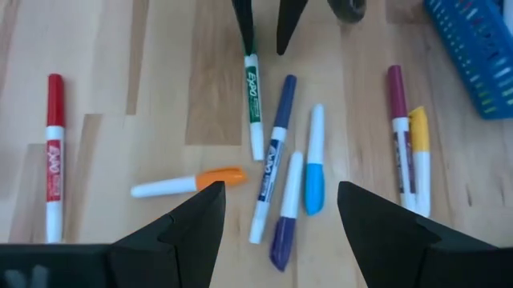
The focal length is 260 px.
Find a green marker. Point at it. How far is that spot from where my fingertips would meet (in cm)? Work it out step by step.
Where the fingertips would meet: at (283, 190), depth: about 10.9 cm
Green marker: at (250, 58), depth: about 21.7 cm
Forward = object depth - fingertip depth = 21.7 - 10.9 = 10.8 cm
Right of the fingertips: about -1.7 cm
Down from the fingertips: about -9.1 cm
Total distance = sqrt(forward^2 + right^2 + down^2) = sqrt(10.8^2 + (-1.7)^2 + (-9.1)^2) = 14.2 cm
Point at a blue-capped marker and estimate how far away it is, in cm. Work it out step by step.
Position in the image: (314, 183)
Edges: (314, 106), (314, 213)
Span in pixels = 213 - 106 = 107 px
Actual span: about 8.5 cm
Depth = focal length * actual span / span in pixels = 260 * 8.5 / 107 = 20.7 cm
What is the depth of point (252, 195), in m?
0.205
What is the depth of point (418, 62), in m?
0.229
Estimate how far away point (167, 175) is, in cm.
20.8
